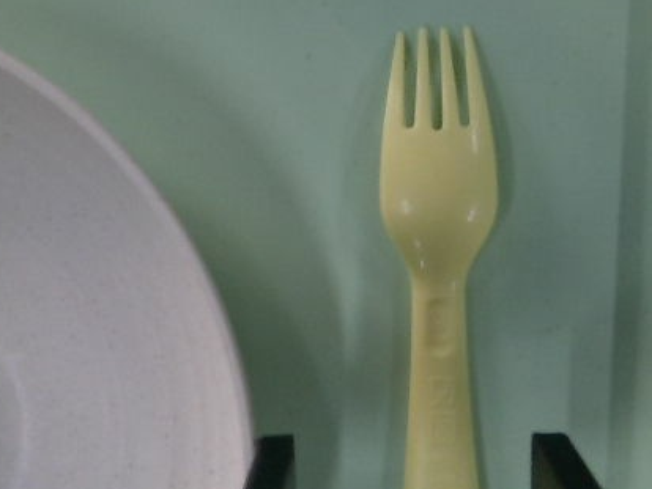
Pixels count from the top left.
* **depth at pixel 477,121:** 16 cm
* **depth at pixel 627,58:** 16 cm
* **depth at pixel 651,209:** 16 cm
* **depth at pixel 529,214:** 17 cm
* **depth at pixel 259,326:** 18 cm
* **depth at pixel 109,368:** 18 cm
